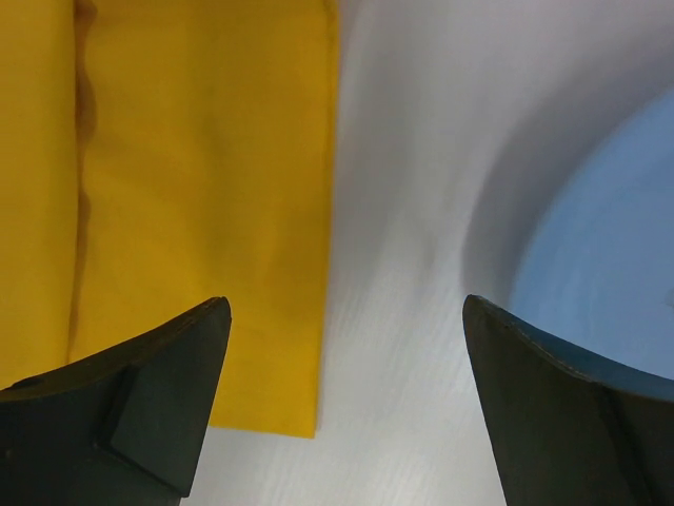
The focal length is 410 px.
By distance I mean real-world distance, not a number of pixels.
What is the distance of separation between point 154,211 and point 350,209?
81 mm

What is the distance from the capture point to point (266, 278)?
0.17 meters

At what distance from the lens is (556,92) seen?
143 mm

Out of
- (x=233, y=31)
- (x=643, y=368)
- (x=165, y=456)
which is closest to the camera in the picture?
(x=165, y=456)

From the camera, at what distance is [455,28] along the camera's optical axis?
0.456 feet

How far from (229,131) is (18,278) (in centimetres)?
11.4

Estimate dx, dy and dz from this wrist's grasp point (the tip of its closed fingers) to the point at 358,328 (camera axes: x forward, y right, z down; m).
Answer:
(0.032, 0.006, 0.014)

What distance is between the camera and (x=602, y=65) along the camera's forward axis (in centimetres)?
13.9

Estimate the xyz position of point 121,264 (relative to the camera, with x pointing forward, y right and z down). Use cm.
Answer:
(17.9, -9.7, 0.5)

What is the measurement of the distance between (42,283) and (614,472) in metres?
0.21

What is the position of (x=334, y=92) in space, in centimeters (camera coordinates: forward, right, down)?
(14.9, -0.3, -5.9)

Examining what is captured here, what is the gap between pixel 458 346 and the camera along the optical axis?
0.590ft

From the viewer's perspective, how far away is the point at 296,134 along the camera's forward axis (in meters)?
0.15

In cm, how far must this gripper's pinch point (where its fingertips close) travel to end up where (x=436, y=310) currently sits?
4.7

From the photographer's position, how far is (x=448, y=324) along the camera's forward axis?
0.18m

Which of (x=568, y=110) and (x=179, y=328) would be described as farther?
(x=568, y=110)

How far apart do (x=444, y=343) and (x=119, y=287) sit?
0.481ft

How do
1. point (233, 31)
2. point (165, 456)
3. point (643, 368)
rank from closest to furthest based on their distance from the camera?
point (165, 456) < point (233, 31) < point (643, 368)

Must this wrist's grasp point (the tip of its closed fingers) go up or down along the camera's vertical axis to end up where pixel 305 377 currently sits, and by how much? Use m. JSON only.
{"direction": "down", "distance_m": 0.038}

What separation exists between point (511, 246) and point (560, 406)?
0.09 m

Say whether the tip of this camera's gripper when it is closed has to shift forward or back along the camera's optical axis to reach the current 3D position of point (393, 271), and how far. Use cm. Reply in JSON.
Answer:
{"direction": "forward", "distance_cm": 2.1}

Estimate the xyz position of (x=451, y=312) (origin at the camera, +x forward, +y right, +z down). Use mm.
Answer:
(175, 46, 25)

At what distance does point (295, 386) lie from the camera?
0.19 metres

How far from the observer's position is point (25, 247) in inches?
6.68

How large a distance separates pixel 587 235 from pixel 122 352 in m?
0.16

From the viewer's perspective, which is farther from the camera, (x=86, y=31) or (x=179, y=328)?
(x=86, y=31)

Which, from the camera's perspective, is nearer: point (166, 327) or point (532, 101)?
point (166, 327)
